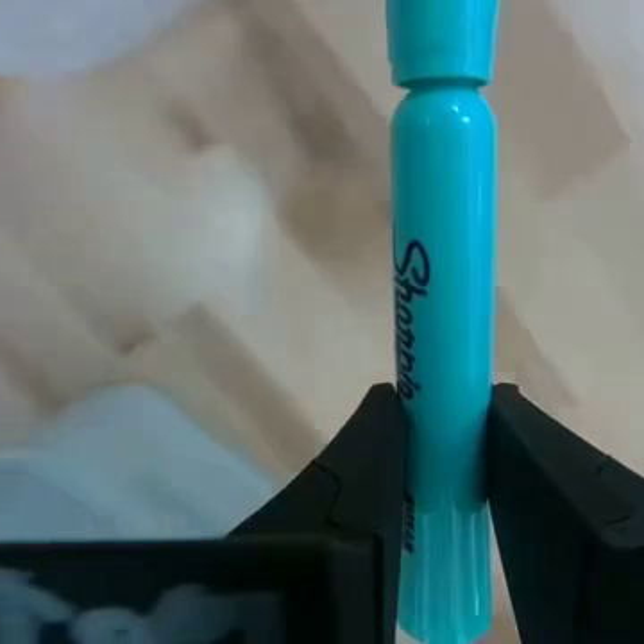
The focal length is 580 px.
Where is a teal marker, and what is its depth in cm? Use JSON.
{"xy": [439, 340], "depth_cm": 8.9}
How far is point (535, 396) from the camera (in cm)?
25.6
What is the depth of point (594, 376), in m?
0.254
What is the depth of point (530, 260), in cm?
24.0
